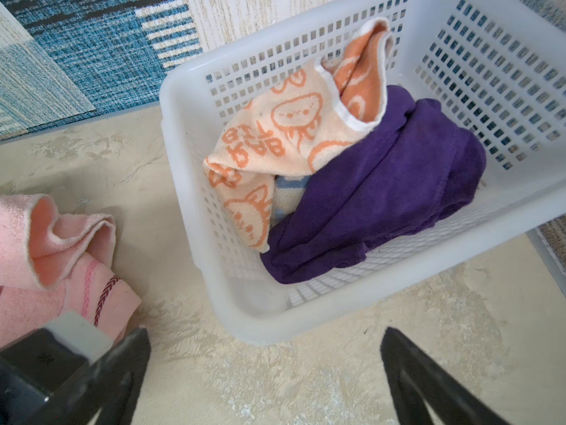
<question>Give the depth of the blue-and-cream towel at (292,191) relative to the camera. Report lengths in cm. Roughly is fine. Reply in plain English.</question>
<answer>Seen from the camera, the blue-and-cream towel at (292,191) lies at a depth of 23 centimetres.</answer>
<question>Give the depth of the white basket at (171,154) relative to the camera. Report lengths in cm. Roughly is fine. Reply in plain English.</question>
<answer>Seen from the camera, the white basket at (171,154) lies at a depth of 20 centimetres.</answer>
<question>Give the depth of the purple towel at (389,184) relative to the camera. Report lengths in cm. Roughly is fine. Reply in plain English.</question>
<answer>Seen from the camera, the purple towel at (389,184) lies at a depth of 21 centimetres.</answer>
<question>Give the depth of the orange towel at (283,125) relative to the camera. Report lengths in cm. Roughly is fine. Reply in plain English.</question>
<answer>Seen from the camera, the orange towel at (283,125) lies at a depth of 21 centimetres.</answer>
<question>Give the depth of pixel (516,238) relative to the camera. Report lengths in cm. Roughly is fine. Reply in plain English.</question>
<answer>Seen from the camera, pixel (516,238) lies at a depth of 27 centimetres.</answer>
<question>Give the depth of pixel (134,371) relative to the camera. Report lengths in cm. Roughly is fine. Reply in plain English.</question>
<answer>Seen from the camera, pixel (134,371) lies at a depth of 8 centimetres.</answer>
